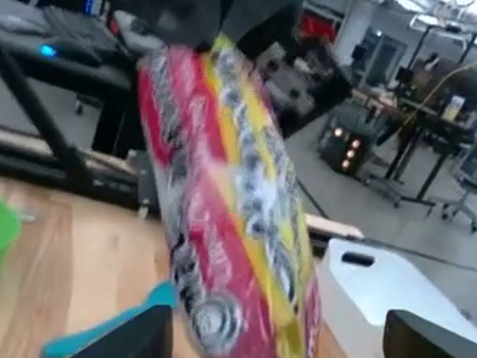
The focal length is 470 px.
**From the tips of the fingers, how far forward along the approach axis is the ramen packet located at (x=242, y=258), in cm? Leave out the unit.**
1.8

